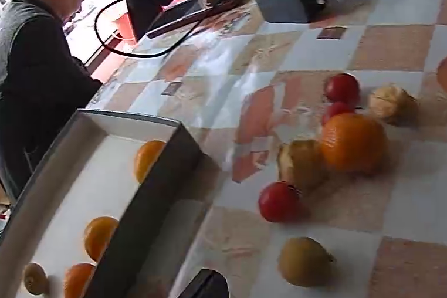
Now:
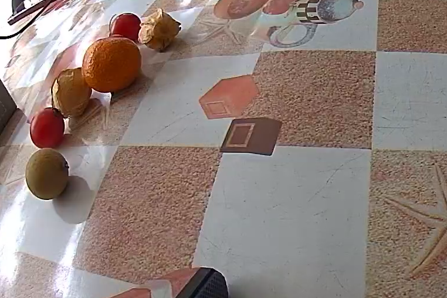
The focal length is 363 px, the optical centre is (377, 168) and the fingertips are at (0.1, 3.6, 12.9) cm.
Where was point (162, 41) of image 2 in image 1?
[398, 117]
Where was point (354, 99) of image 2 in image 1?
out of view
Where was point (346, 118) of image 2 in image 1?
out of view
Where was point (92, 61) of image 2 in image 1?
[339, 143]
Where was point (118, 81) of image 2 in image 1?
[370, 164]
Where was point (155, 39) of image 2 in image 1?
[393, 116]
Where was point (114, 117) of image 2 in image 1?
[363, 199]
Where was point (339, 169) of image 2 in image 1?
out of view
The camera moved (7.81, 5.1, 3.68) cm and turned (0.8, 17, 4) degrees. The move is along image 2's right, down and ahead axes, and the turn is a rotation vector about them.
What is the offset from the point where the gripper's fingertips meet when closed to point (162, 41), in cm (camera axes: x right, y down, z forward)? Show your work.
Same point in image 1: (398, 117)
Lens distortion: too large to triangulate
Depth ≈ 18.6 cm
Right of the camera ≈ -13.3 cm
Down from the camera ≈ -7.8 cm
From the fingertips = (right, down, depth) - fingertips = (-13.3, -7.8, 18.6) - (0.1, 3.6, 12.9) = (-13.4, -11.4, 5.7) cm
Between the fingers? no
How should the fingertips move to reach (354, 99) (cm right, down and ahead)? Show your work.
Same point in image 1: out of view, so can't triangulate
Depth ≈ 16.2 cm
Right of the camera = (x - centre x) × depth / focal length = (354 - 377) × 16.2 / 363 = -1.0 cm
Down from the camera = (y - centre y) × depth / focal length = (99 - 168) × 16.2 / 363 = -3.1 cm
From the fingertips = (right, down, depth) - fingertips = (-1.0, -3.1, 16.2) - (0.1, 3.6, 12.9) = (-1.1, -6.7, 3.3) cm
Between the fingers? no
